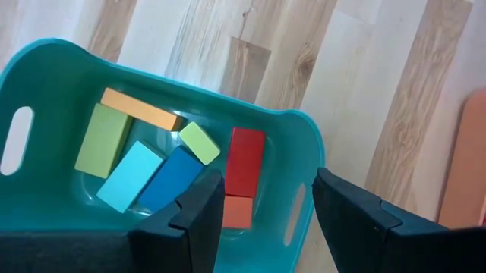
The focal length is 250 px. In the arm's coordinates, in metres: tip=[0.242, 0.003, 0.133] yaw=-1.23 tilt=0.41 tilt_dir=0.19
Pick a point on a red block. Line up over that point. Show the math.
Red block: pixel (247, 146)
Spot straight below the gripper: (249, 167)
Gap right in the picture ≈ -0.003 m
Gap up in the picture ≈ 0.019 m
Picture right, in the arm's axes = (cos(yaw), sin(yaw)) = (cos(-1.23), sin(-1.23)) = (0.334, -0.942)
Picture up, in the arm's axes = (-sin(yaw), cos(yaw)) = (0.942, 0.334)
Move = gap right × picture right + gap up × picture up = -0.003 × (0.334, -0.942) + 0.019 × (0.942, 0.334) = (0.017, 0.009) m
Target = tip + move = (0.242, 0.003) + (0.017, 0.009) = (0.259, 0.012) m
Distance to move = √(0.017² + 0.009²) = 0.019 m
Lined up already (within 0.02 m)? 0.019 < 0.02, so yes
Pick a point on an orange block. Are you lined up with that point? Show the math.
Orange block: pixel (238, 205)
Spot straight below the gripper: (249, 167)
Gap right in the picture ≈ -0.009 m
Gap up in the picture ≈ -0.033 m
Picture right, in the arm's axes = (cos(yaw), sin(yaw)) = (cos(-1.23), sin(-1.23)) = (0.334, -0.942)
Picture up, in the arm's axes = (-sin(yaw), cos(yaw)) = (0.942, 0.334)
Move = gap right × picture right + gap up × picture up = -0.009 × (0.334, -0.942) + (-0.033) × (0.942, 0.334) = (-0.034, -0.003) m
Target = tip + move = (0.242, 0.003) + (-0.034, -0.003) = (0.208, 0.000) m
Distance to move = √((-0.034)² + (-0.003)²) = 0.034 m
Lined up (within 0.02 m)? 0.034 ≥ 0.02, so no
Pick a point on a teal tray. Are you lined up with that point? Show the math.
Teal tray: pixel (55, 78)
Spot straight below the gripper: (249, 167)
Gap right in the picture ≈ -0.141 m
Gap up in the picture ≈ 0.067 m
Picture right, in the arm's axes = (cos(yaw), sin(yaw)) = (cos(-1.23), sin(-1.23)) = (0.334, -0.942)
Picture up, in the arm's axes = (-sin(yaw), cos(yaw)) = (0.942, 0.334)
Move = gap right × picture right + gap up × picture up = -0.141 × (0.334, -0.942) + 0.067 × (0.942, 0.334) = (0.016, 0.155) m
Target = tip + move = (0.242, 0.003) + (0.016, 0.155) = (0.258, 0.158) m
Distance to move = √(0.016² + 0.155²) = 0.156 m
Lined up (within 0.02 m)? 0.156 ≥ 0.02, so no
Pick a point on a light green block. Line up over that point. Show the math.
Light green block: pixel (107, 132)
Spot straight below the gripper: (249, 167)
Gap right in the picture ≈ -0.122 m
Gap up in the picture ≈ 0.032 m
Picture right, in the arm's axes = (cos(yaw), sin(yaw)) = (cos(-1.23), sin(-1.23)) = (0.334, -0.942)
Picture up, in the arm's axes = (-sin(yaw), cos(yaw)) = (0.942, 0.334)
Move = gap right × picture right + gap up × picture up = -0.122 × (0.334, -0.942) + 0.032 × (0.942, 0.334) = (-0.011, 0.126) m
Target = tip + move = (0.242, 0.003) + (-0.011, 0.126) = (0.231, 0.129) m
Distance to move = √((-0.011)² + 0.126²) = 0.126 m
Lined up already (within 0.02 m)? 0.126 ≥ 0.02, so no
